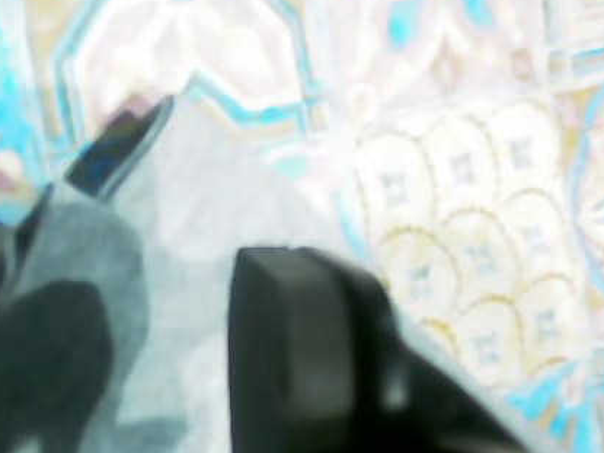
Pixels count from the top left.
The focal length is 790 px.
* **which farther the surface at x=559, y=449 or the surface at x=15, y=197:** The surface at x=559, y=449
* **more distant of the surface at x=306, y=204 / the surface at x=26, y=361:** The surface at x=306, y=204
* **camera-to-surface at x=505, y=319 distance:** 268 mm
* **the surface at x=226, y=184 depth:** 189 mm
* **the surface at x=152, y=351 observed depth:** 168 mm
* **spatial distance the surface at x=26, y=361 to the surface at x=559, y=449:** 196 mm
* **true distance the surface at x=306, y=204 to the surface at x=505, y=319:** 87 mm
